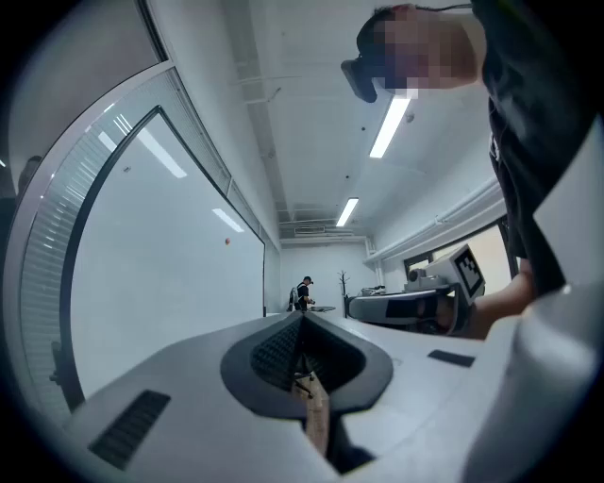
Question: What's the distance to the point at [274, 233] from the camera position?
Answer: ~3.63 m

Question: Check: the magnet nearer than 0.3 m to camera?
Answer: no

